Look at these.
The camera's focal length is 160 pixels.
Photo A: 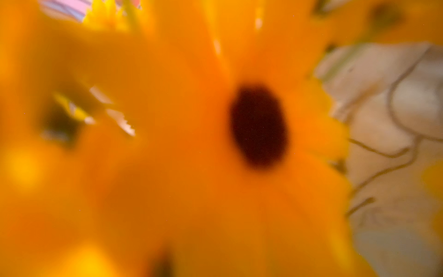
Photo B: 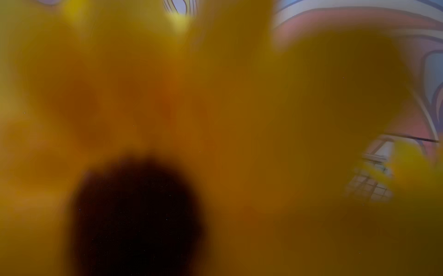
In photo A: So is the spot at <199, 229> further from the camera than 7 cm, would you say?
yep

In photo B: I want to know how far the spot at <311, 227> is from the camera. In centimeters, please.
Maybe 10.0 cm.

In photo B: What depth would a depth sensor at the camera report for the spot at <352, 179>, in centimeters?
11.0 cm.

